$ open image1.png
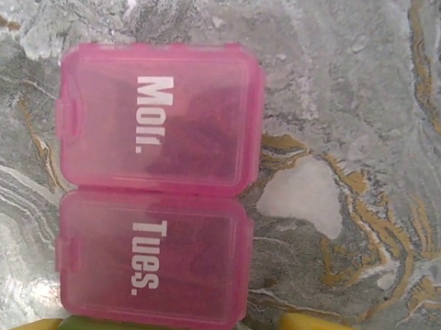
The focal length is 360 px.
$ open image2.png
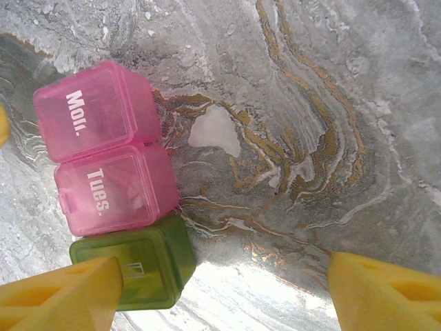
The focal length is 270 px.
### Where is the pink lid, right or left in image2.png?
left

